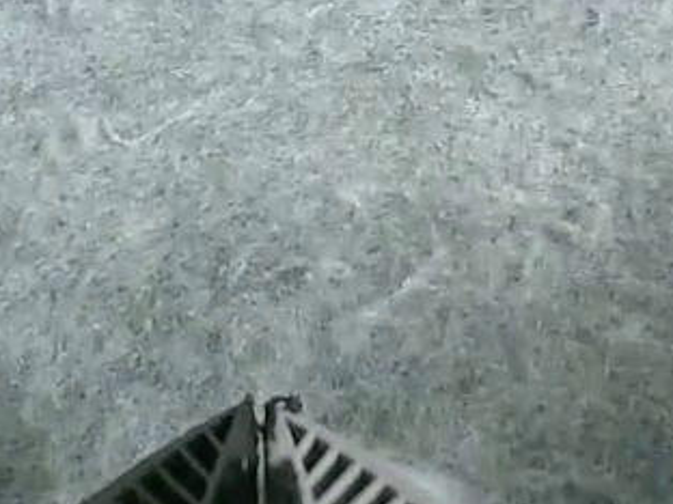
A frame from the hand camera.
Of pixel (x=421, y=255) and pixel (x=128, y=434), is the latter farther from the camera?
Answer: Nope.
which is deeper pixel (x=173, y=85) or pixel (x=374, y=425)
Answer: Pixel (x=173, y=85).
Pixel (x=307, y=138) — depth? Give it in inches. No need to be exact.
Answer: 8 in.
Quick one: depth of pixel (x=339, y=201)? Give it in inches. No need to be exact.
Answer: 8 in.
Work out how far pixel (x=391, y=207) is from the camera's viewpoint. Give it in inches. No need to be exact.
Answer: 8 in.
